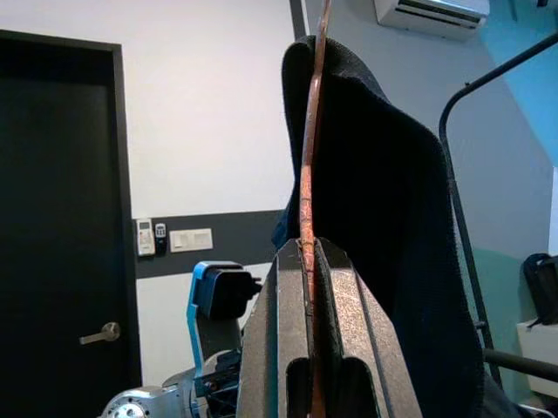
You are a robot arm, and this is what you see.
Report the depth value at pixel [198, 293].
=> 270 millimeters.
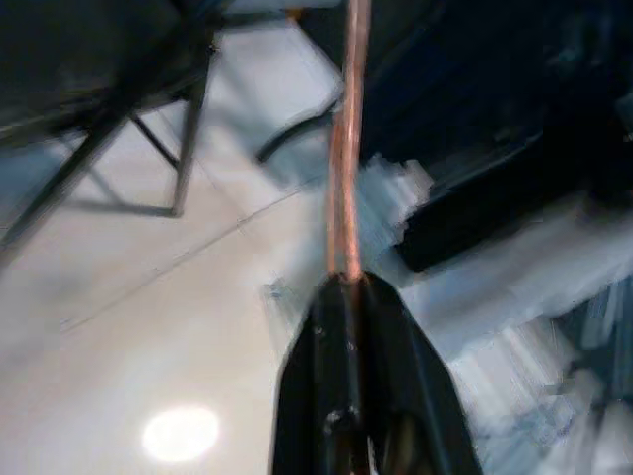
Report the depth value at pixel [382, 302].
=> 83 millimeters.
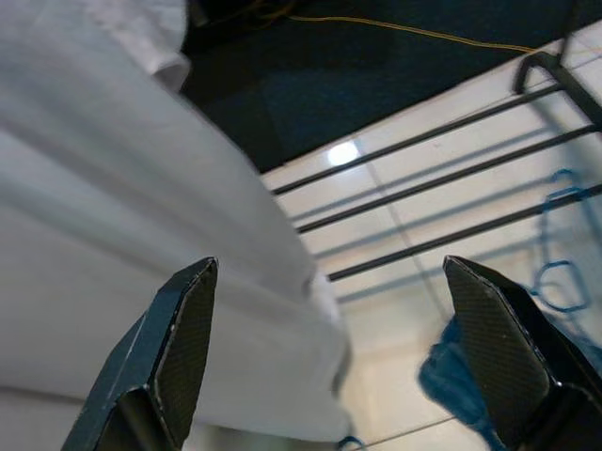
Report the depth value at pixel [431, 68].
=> 993 millimeters.
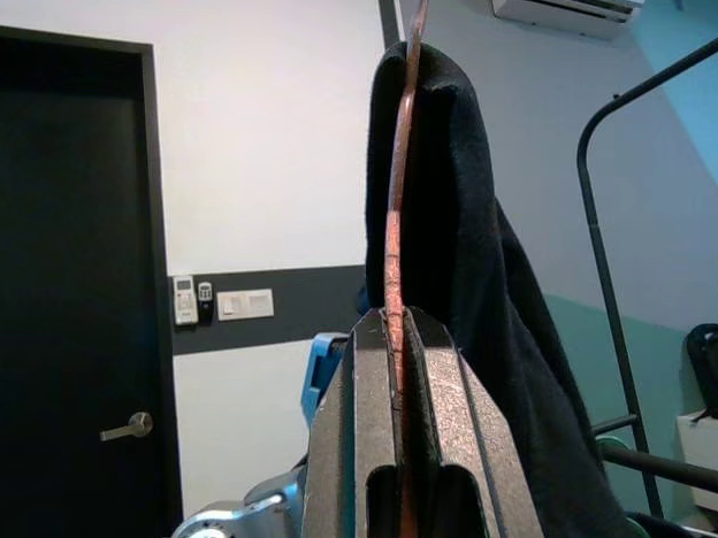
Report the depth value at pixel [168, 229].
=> 1137 millimeters.
